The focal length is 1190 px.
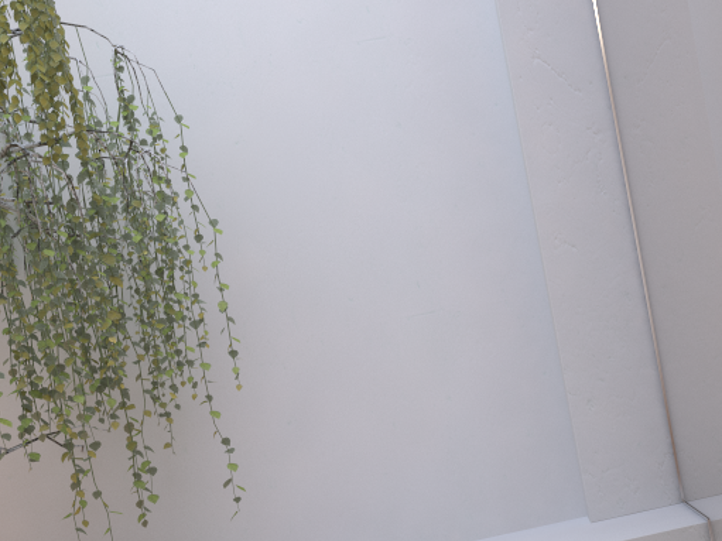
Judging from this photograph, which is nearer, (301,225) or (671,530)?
(671,530)

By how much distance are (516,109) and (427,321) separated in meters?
0.72

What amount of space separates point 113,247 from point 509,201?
115 cm

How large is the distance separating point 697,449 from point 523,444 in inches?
33.2

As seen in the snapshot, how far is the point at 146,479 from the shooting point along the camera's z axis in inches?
155

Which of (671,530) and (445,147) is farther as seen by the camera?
(445,147)

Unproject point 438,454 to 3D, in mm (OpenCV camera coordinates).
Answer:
(238, 577, 3845)

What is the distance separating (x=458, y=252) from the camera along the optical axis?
12.8 feet

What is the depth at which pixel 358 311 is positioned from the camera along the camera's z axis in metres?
3.92

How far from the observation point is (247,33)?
13.2 ft

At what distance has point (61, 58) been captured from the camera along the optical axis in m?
2.92

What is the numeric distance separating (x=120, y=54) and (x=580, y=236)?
1.36 m

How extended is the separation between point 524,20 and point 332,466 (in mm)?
1492

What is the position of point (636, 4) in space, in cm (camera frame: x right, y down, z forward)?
(63, -65, 287)

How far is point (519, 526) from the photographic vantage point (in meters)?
3.79

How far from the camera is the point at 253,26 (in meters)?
4.03

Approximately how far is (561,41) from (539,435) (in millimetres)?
1237

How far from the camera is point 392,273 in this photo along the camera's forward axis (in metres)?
3.91

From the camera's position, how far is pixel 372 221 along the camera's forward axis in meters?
3.94

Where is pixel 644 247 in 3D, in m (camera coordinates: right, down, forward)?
(0.80, -0.08, 3.47)
